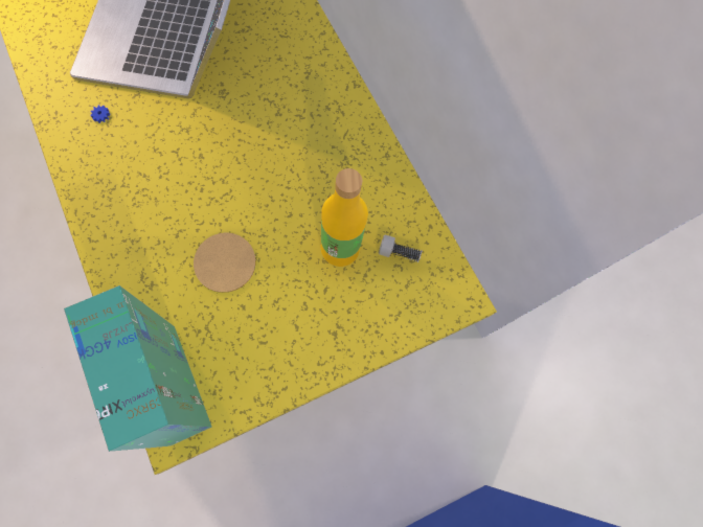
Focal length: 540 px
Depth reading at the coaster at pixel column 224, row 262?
~80.1 cm
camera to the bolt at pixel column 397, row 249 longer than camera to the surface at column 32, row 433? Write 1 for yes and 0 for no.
0
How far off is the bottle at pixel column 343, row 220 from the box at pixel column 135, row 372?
~29.7 cm
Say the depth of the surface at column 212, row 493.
~129.0 cm
